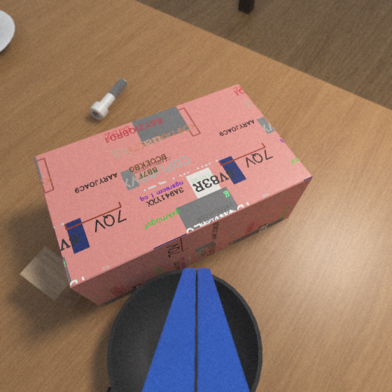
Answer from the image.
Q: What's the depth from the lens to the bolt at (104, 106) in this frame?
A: Approximately 35.5cm
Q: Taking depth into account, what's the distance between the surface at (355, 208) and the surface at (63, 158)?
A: Approximately 27.8cm
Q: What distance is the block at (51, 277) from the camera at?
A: Approximately 23.9cm
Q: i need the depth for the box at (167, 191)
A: Approximately 22.9cm
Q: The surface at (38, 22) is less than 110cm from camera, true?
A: Yes
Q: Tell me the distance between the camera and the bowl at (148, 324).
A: Approximately 25.0cm
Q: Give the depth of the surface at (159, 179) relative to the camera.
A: Approximately 23.5cm
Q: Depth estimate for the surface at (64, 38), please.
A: Approximately 44.3cm
